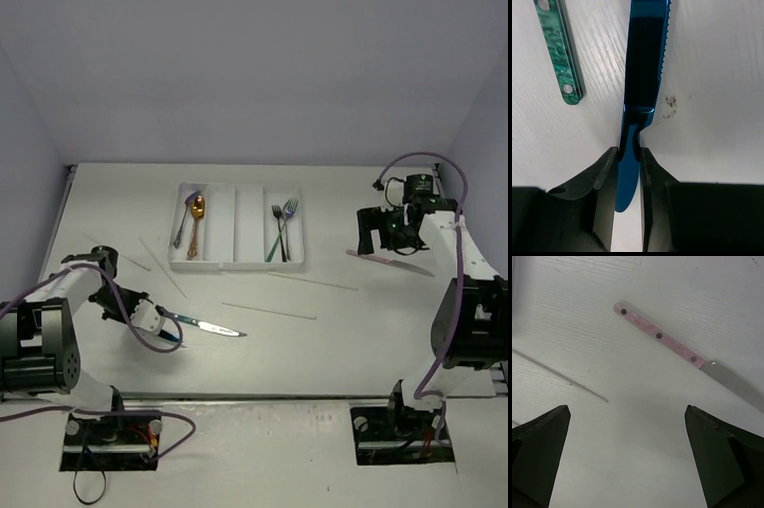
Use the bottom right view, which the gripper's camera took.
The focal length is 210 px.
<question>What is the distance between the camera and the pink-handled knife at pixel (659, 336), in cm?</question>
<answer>The depth is 23.0 centimeters.</answer>
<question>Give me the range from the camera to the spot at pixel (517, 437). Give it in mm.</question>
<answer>Somewhere near 85 millimeters.</answer>
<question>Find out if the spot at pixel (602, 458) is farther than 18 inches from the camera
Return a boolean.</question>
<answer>false</answer>
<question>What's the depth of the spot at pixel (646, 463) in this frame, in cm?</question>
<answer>The spot at pixel (646, 463) sits about 28.9 centimeters away.</answer>
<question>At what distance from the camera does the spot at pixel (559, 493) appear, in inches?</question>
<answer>Somewhere near 12.7 inches.</answer>
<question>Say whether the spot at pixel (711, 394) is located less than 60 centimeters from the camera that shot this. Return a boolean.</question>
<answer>true</answer>
